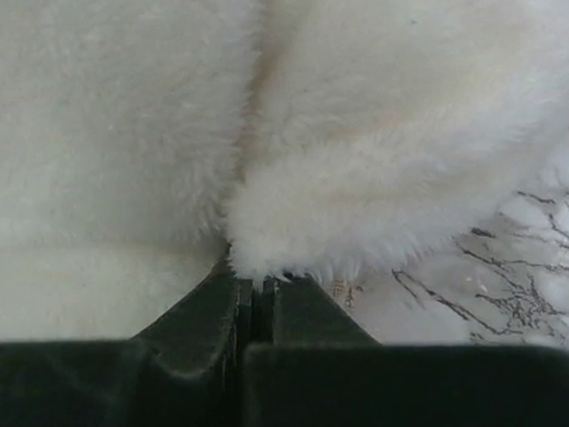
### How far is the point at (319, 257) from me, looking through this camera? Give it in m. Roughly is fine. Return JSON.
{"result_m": 0.11}

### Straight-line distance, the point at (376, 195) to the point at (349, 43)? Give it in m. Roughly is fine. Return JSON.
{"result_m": 0.03}

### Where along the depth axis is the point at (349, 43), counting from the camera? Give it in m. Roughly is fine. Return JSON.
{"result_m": 0.11}

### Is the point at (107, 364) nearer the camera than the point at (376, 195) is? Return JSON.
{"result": true}

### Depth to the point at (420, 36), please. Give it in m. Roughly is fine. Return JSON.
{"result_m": 0.10}

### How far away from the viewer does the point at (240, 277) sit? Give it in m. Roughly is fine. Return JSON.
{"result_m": 0.11}

